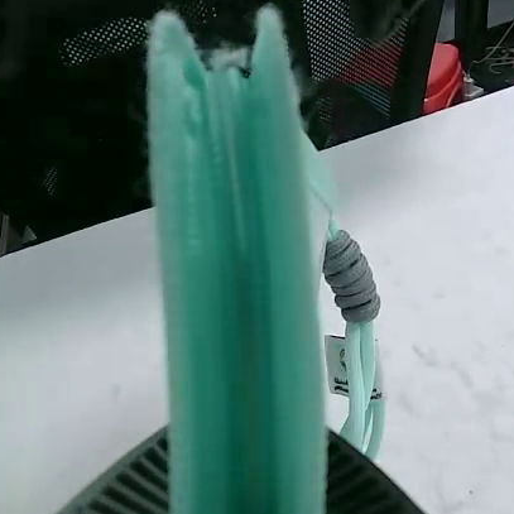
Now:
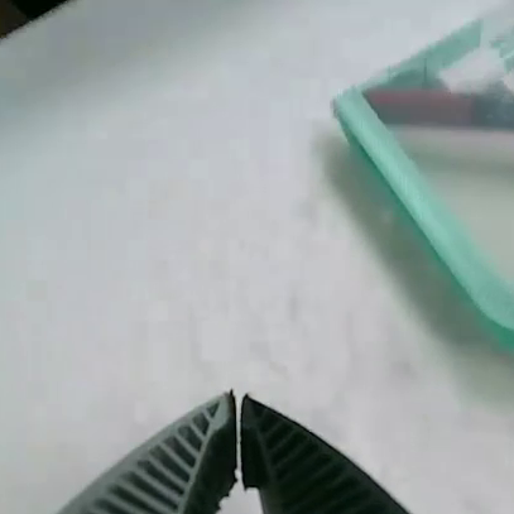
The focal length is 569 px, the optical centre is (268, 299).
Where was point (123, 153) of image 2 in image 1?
[94, 372]
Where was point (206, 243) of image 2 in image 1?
hidden
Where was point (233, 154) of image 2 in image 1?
hidden
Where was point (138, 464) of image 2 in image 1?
on the gripper
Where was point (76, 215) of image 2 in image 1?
[46, 421]
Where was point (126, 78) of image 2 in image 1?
[104, 310]
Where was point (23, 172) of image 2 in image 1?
[1, 377]
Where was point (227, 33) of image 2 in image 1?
hidden
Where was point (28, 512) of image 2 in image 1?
out of view
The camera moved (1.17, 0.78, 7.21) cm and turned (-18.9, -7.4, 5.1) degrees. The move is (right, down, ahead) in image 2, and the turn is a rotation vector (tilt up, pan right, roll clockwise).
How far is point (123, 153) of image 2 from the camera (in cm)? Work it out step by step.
In image 1: (94, 372)
Lens distortion: small
Without the rotation = (94, 372) rotated by (18.9, 7.4, -5.1) degrees = (170, 195)
Shift in x = 170 - 123 = 47 px
Pixels from centre = 170 - 268 = -98 px
Depth = (focal length · move right - pixels from centre · move ahead) / shift = (569 · 1.17 - (-98) · 7.21) / 47 = (665.73 - (-706.58)) / 47 = 1372.31 / 47 = 29.2 cm
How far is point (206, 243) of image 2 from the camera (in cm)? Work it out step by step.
In image 1: hidden, so can't triangulate
Estimated depth ≈ 24.0 cm
